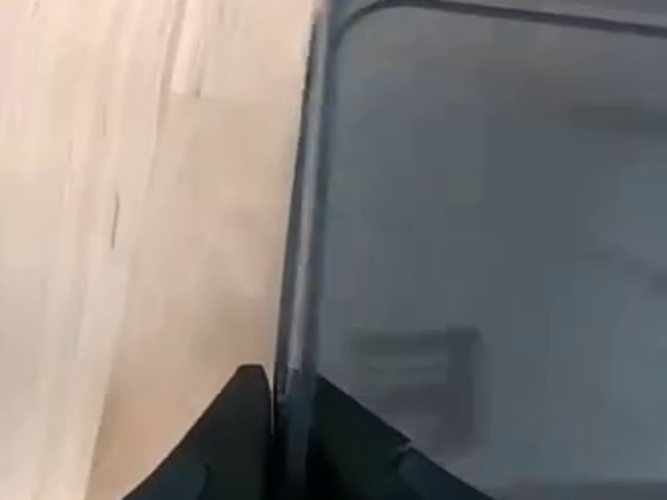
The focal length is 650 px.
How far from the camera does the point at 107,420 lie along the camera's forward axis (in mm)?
163

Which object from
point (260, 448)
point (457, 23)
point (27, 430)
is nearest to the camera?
point (260, 448)

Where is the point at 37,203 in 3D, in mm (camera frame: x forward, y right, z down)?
(169, -81, -13)

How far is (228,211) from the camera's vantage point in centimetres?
17.4

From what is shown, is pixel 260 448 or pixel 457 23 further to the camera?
pixel 457 23

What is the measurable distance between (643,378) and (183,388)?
0.114 meters

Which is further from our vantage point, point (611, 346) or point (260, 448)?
point (611, 346)

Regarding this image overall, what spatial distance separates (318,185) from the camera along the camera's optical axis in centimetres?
17.1

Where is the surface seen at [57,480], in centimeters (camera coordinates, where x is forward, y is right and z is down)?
(16.0, -7.2, 6.1)

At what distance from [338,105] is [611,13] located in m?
0.076

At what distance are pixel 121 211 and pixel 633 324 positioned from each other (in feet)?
0.438

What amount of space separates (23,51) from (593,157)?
0.156 meters

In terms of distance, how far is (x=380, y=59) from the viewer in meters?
0.177

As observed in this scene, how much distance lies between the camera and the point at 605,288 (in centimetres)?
17.6

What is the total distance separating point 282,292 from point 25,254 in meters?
0.071

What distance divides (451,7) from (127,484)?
0.152 meters

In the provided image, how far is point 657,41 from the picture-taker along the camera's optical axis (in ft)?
0.618

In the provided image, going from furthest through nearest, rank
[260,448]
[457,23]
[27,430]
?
[457,23]
[27,430]
[260,448]

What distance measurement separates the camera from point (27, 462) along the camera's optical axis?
160mm

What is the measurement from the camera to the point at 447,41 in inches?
7.09

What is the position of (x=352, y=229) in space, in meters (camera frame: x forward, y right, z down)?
(0.169, 0.004, -0.005)

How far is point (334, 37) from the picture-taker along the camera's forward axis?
178 mm

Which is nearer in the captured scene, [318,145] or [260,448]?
[260,448]
